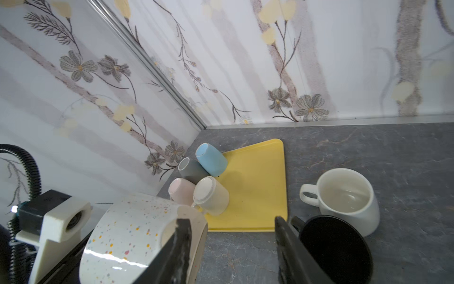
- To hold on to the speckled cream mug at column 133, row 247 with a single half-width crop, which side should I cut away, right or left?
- Right
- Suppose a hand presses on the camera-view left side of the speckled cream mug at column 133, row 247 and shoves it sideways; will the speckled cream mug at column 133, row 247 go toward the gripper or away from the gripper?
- Toward the gripper
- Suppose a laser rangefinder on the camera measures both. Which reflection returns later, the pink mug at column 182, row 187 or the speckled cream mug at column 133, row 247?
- The pink mug
